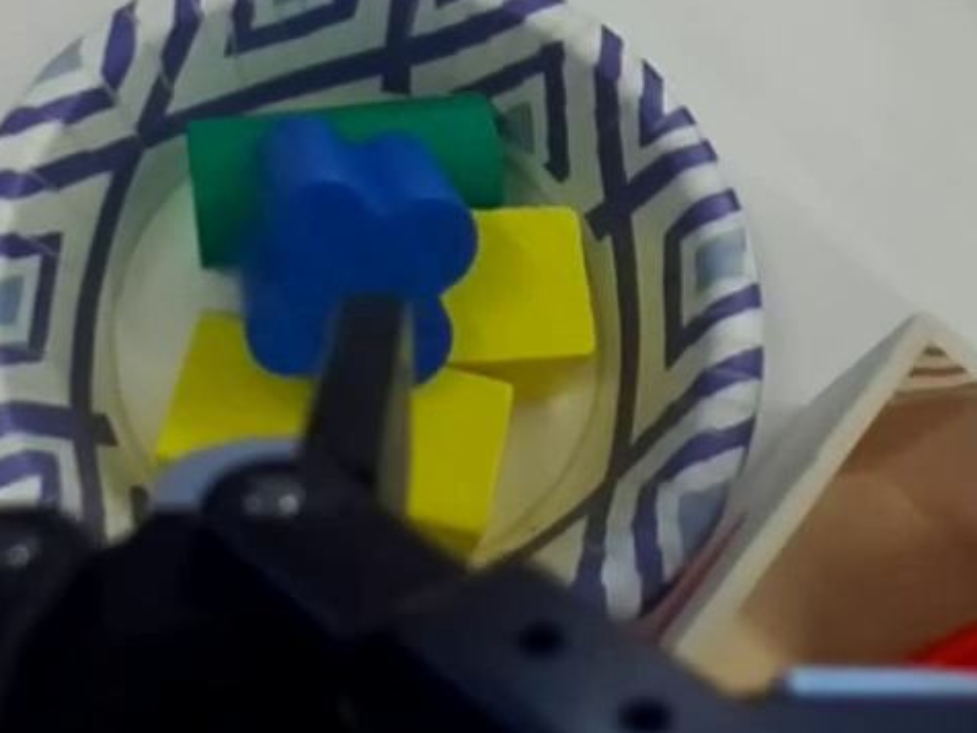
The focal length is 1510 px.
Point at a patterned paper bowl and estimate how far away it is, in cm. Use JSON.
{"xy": [315, 23], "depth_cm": 30.4}
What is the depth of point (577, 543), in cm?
27.4
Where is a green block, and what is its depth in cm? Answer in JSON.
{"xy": [450, 122], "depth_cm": 30.4}
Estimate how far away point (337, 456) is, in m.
0.124
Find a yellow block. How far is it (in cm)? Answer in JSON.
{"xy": [524, 296], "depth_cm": 28.8}
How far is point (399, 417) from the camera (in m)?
0.138
